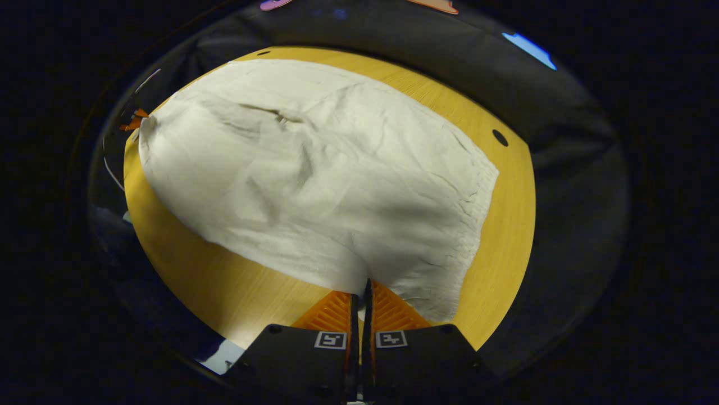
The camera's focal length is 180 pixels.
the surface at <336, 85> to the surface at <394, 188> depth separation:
6.2 centimetres
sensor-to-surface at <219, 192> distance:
16.1 centimetres
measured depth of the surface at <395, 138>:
22.7 centimetres
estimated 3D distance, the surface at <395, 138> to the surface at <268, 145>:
16.6 centimetres
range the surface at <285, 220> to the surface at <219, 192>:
9.6 centimetres
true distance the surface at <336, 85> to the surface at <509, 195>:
38.1 centimetres
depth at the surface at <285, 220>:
16.6 centimetres
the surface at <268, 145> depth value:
18.8 centimetres
